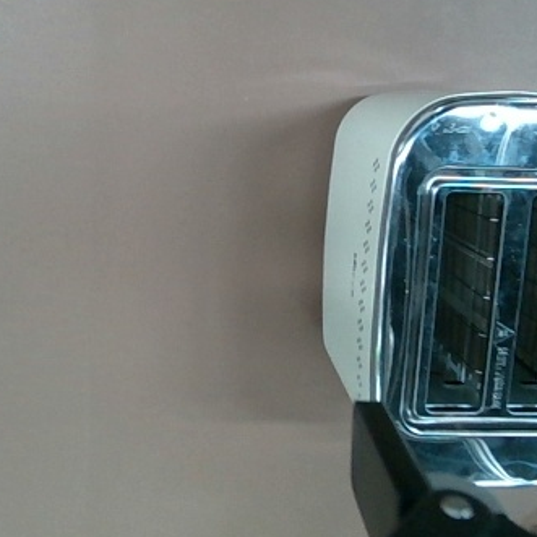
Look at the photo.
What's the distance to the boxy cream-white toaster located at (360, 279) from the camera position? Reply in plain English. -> Looks like 0.417m.
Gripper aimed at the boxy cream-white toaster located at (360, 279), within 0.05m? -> No
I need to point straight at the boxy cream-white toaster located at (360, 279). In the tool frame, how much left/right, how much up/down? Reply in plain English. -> It's 0.110m to the right and 0.032m down.
